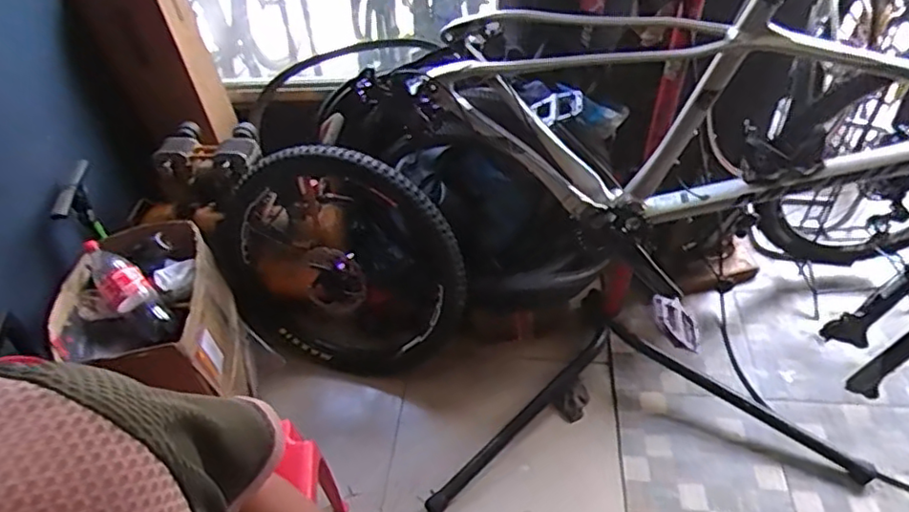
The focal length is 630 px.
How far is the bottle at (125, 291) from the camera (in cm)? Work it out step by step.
Opposite edges: (83, 244), (173, 335)
Physical size ≈ 30.1 cm
Size in the image = √((173 − 83)² + (335 − 244)²) = 128 px
Depth = focal length × physical size / size in the image = 630 × 30.1 / 128 = 148.1 cm
